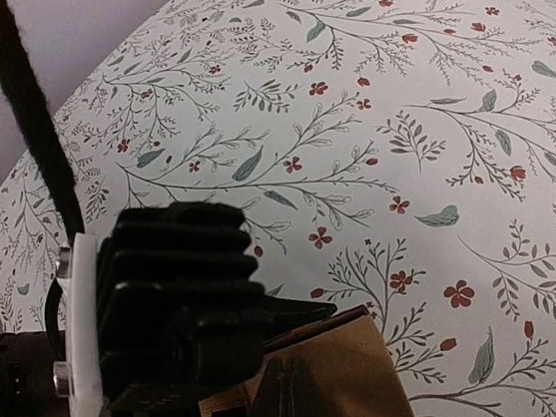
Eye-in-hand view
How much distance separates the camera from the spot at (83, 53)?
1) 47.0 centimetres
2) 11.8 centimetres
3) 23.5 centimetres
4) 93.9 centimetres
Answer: 1
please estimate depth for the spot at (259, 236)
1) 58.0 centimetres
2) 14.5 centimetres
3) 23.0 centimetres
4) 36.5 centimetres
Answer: 3
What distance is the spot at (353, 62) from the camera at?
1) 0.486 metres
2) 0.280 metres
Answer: 2
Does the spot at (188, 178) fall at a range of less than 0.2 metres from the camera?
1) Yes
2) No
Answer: 2
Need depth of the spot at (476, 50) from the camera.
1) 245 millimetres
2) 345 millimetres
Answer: 1
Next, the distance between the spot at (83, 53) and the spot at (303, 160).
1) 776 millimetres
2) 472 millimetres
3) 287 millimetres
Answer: 2
